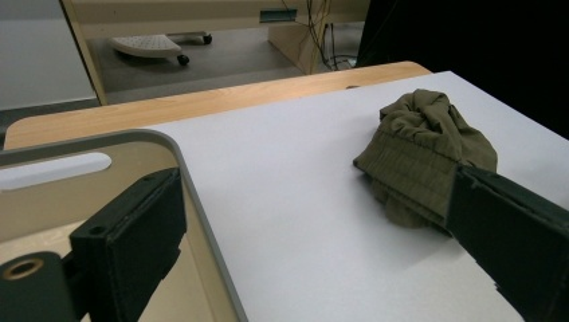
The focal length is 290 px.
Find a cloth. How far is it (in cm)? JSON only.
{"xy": [423, 152], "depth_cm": 26.9}
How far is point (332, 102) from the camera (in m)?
0.499
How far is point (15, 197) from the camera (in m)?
0.235
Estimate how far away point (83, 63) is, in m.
1.214
